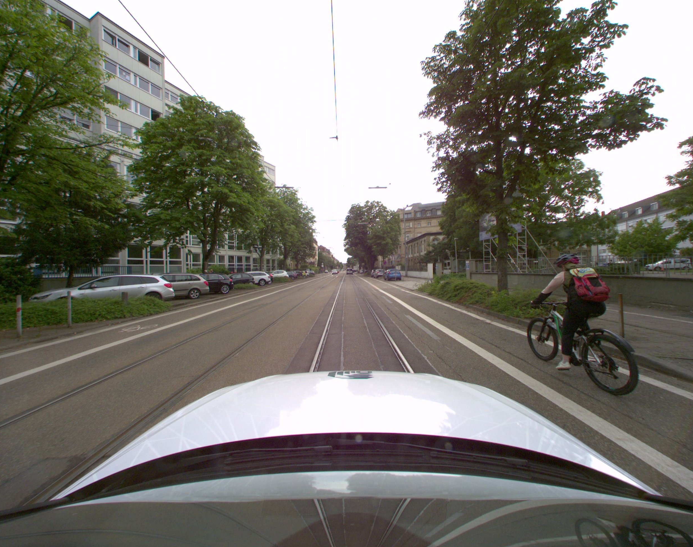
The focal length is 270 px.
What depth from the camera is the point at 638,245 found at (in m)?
48.2

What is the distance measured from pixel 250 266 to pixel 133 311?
131 feet

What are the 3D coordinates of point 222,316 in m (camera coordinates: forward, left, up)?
(9.30, 4.23, -1.43)

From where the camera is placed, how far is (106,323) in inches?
336

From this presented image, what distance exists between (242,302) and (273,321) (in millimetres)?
5924

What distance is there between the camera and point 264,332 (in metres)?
6.67

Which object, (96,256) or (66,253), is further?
(96,256)

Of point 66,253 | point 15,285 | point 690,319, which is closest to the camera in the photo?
point 690,319

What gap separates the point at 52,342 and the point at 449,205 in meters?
13.5

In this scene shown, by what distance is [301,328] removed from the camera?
6.94 m

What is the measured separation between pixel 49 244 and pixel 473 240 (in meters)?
35.0

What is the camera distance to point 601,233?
27.4m

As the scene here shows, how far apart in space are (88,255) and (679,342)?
74.7 feet

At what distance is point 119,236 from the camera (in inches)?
603

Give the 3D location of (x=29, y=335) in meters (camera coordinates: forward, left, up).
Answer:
(7.02, 8.15, -1.56)

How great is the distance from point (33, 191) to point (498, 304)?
16799mm

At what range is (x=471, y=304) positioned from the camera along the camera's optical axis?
1095cm

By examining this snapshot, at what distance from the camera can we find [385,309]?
392 inches

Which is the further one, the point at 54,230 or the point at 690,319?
the point at 54,230

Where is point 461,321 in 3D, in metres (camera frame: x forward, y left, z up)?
(7.72, -3.28, -1.36)

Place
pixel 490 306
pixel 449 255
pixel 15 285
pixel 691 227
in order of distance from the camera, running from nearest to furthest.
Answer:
pixel 490 306 < pixel 15 285 < pixel 691 227 < pixel 449 255

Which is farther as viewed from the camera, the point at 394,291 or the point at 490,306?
the point at 394,291

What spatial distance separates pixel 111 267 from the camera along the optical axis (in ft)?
71.6
